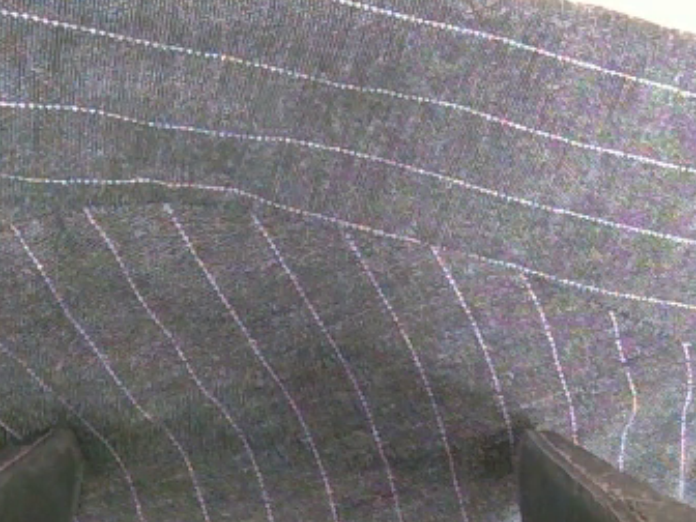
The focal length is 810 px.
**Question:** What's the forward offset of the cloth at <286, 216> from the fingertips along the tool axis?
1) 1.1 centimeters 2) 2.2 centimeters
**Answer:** 2

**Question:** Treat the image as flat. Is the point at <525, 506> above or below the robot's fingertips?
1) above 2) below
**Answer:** 2

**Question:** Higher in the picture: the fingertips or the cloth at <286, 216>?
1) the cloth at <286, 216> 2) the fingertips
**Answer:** 1

